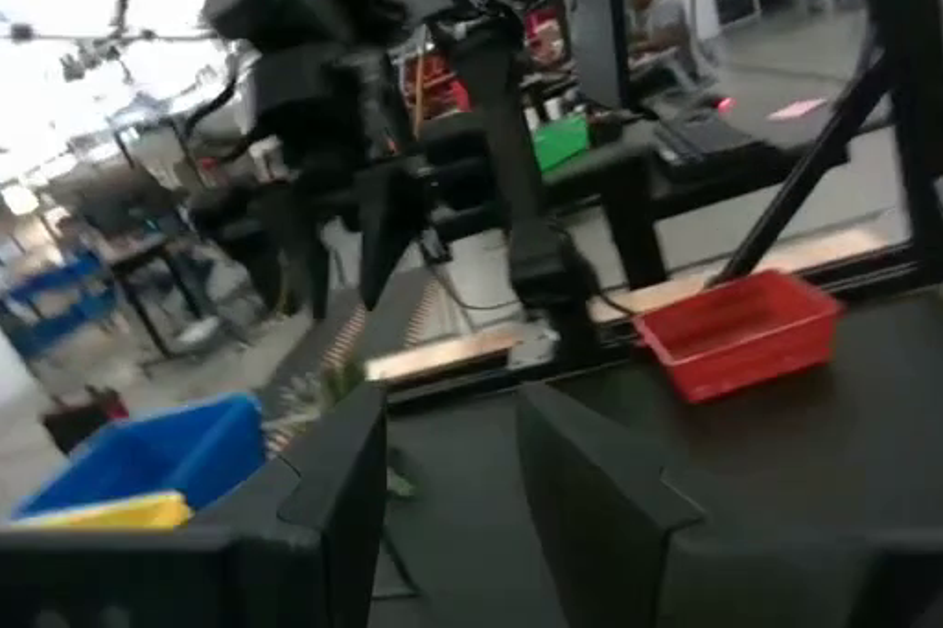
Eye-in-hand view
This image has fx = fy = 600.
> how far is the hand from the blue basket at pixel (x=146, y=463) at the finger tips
The fingertips are 44.0 cm from the blue basket at pixel (x=146, y=463).
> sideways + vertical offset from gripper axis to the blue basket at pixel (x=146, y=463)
To line the gripper up with the blue basket at pixel (x=146, y=463) in its own frame, it should move 21.5 cm to the left and 22.9 cm down.
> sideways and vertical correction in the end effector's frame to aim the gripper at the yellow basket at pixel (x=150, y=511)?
In the gripper frame, pointing the fingers straight at the yellow basket at pixel (x=150, y=511) calls for a shift of 15.1 cm to the left and 16.9 cm down.
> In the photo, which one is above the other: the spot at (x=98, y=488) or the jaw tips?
The jaw tips appear above the spot at (x=98, y=488) in the photo.
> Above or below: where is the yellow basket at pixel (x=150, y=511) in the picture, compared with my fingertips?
The yellow basket at pixel (x=150, y=511) appears below the fingertips in the picture.
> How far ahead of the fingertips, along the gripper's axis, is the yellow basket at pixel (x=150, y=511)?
Still 17.7 cm.
